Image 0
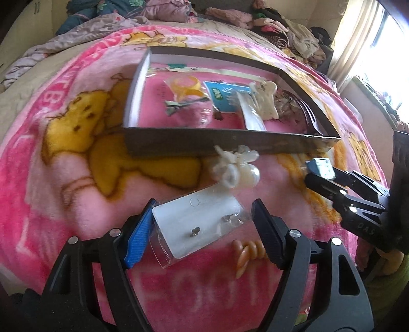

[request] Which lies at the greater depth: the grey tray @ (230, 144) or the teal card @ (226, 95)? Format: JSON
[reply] {"value": "teal card"}
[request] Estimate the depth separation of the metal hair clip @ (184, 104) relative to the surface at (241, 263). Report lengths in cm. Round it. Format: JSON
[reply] {"value_cm": 4}
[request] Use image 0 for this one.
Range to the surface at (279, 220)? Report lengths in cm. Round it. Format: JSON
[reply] {"value_cm": 8}
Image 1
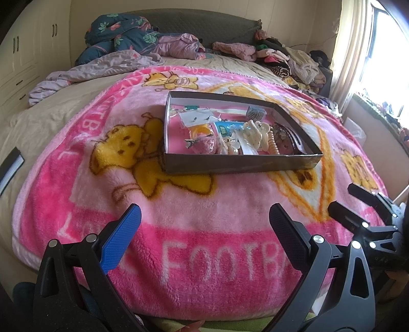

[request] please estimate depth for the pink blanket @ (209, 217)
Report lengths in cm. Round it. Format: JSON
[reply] {"value_cm": 19}
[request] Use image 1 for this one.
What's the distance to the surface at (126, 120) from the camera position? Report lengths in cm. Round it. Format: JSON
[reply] {"value_cm": 30}
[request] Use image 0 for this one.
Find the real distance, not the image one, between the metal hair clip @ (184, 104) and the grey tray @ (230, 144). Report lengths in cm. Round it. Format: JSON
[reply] {"value_cm": 6}
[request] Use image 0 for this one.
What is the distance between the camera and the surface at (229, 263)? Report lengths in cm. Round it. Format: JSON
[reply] {"value_cm": 11}
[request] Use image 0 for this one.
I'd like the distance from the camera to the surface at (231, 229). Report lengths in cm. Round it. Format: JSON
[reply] {"value_cm": 11}
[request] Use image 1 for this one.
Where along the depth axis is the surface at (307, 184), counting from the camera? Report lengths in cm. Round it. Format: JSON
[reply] {"value_cm": 25}
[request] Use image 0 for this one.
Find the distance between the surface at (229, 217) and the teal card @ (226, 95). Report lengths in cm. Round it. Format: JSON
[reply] {"value_cm": 17}
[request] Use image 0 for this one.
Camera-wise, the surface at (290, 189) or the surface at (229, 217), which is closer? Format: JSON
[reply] {"value": "surface at (229, 217)"}
